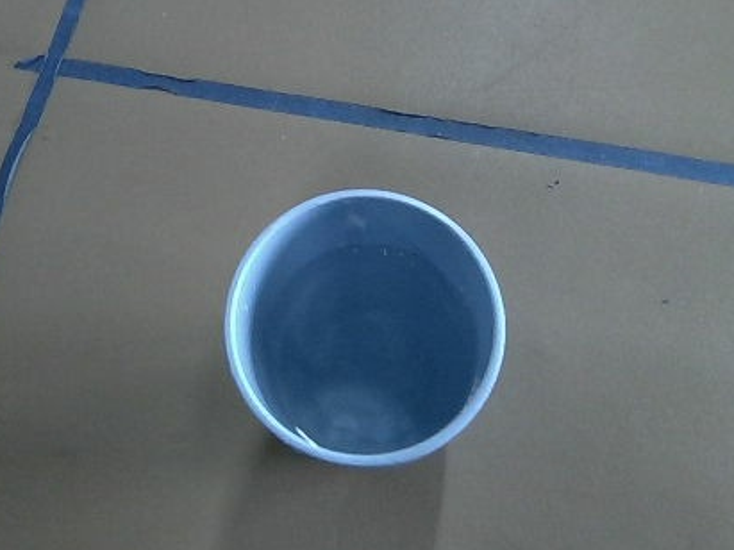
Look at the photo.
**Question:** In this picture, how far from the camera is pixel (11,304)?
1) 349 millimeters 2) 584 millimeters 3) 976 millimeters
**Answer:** 1

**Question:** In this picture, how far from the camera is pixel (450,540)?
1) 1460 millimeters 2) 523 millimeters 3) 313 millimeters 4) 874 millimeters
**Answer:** 3

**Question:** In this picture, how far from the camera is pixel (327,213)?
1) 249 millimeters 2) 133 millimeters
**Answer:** 1

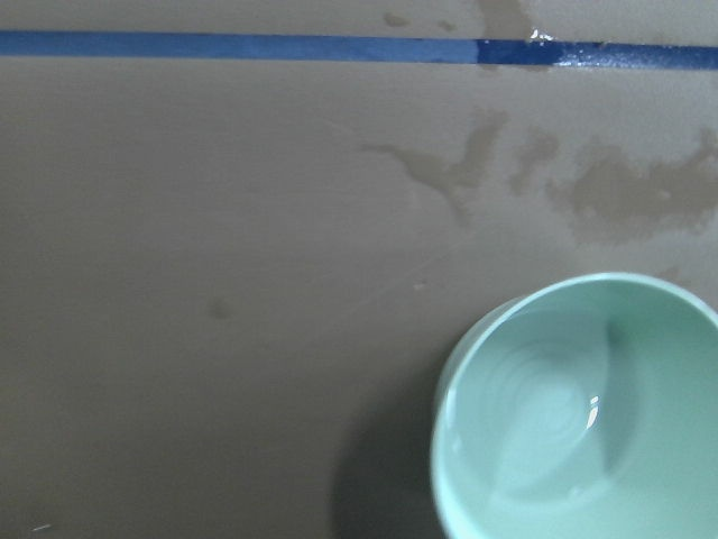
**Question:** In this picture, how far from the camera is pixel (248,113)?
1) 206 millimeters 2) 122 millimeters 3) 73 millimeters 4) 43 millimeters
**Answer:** 1

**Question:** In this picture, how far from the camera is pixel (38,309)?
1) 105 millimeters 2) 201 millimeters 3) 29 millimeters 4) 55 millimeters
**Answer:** 2

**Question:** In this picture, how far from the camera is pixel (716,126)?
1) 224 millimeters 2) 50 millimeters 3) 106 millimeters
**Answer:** 1

